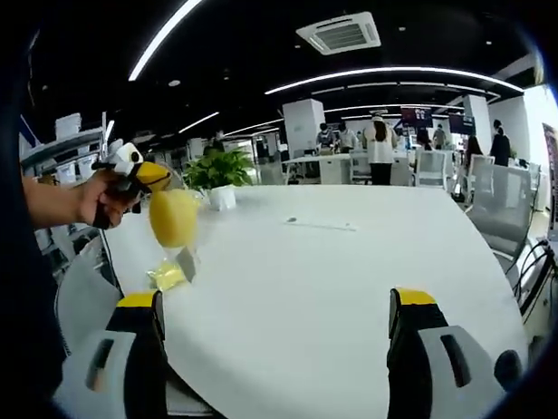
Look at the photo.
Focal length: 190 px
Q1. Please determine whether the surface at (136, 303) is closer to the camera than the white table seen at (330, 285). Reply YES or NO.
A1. YES.

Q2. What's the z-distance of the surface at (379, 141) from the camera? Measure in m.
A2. 2.27 m.

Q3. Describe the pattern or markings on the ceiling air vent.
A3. The square white vent has dark slots and a grille in its middle.

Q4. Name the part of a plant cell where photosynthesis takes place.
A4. The chloroplast

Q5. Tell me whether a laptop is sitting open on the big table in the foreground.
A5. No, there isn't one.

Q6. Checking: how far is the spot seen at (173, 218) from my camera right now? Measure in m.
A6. 0.20 m.

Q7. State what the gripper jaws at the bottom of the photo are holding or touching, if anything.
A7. The two jaws at the bottom are apart and don't appear to be holding anything.

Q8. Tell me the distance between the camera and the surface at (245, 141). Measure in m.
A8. 6.30 m.

